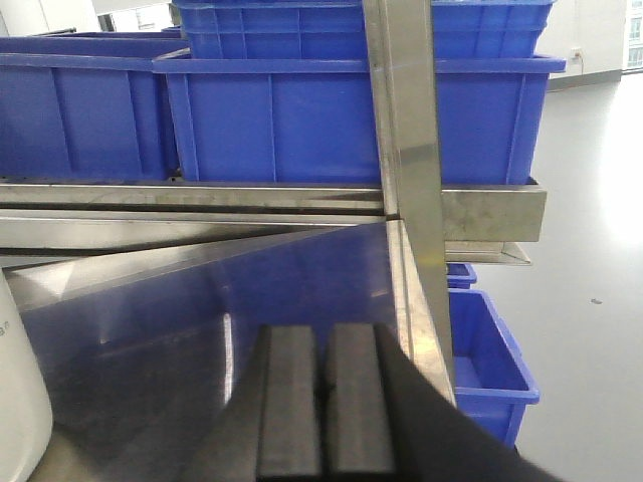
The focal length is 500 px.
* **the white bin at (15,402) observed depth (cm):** 27.2
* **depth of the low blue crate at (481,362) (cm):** 111.1
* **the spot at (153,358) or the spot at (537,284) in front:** spot at (153,358)
